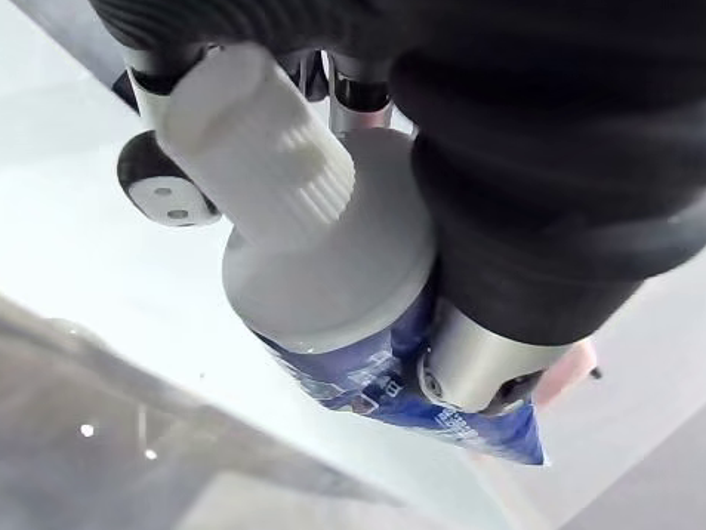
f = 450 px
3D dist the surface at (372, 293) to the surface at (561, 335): 3 centimeters
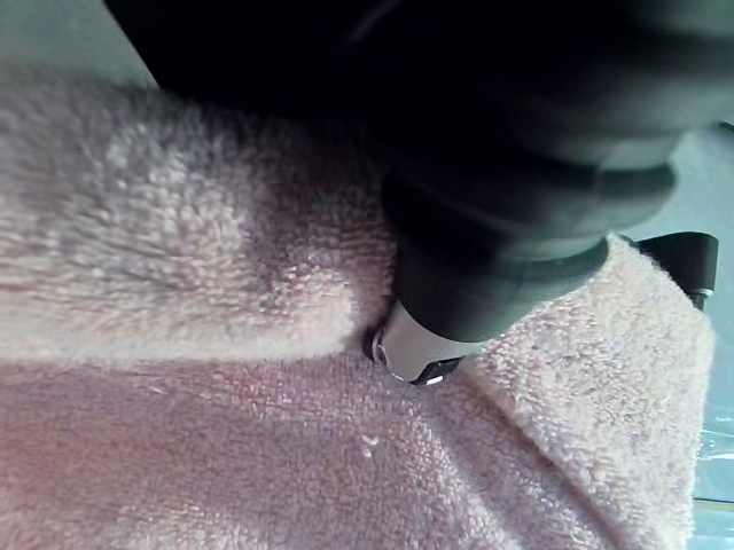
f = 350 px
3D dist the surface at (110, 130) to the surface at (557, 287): 10 centimeters
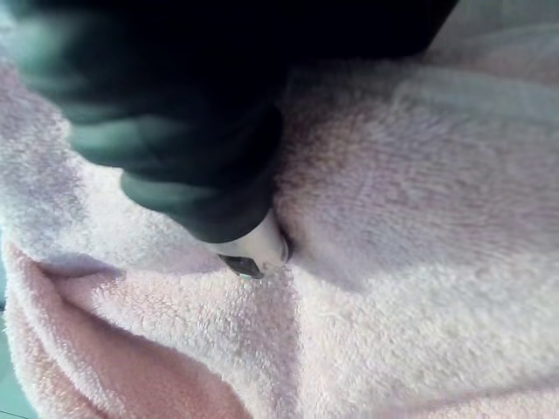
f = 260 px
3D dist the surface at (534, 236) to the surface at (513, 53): 6 centimeters
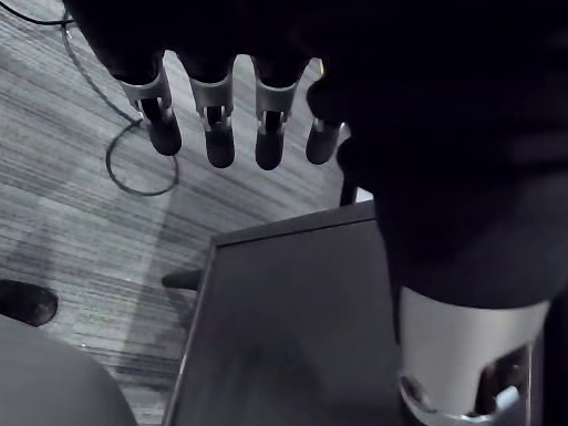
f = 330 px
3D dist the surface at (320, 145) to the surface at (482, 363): 11 centimeters
